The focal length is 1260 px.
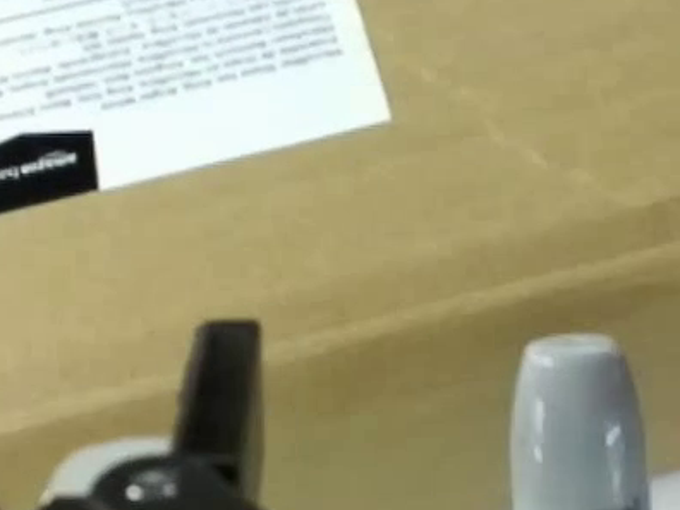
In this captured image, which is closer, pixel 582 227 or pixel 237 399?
pixel 237 399

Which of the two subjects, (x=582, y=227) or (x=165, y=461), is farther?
(x=582, y=227)

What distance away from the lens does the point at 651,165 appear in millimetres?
221

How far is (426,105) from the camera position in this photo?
235 millimetres

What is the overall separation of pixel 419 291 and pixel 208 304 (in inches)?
1.43

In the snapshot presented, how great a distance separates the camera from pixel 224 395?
0.14 meters

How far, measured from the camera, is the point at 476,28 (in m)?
0.24

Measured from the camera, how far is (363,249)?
0.717ft

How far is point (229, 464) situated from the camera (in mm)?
126

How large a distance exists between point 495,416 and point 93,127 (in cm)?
9.4

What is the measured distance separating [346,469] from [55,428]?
0.06 m

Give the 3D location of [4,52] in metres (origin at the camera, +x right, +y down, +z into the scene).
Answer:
(-0.068, -0.041, 0.258)

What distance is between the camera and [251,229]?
224 mm

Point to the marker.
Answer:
(579,497)

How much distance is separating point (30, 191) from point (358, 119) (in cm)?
6.3

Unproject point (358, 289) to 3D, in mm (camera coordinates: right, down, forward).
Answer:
(3, 6, 214)

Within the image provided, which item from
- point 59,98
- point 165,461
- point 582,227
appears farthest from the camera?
point 59,98

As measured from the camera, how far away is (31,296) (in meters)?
0.22
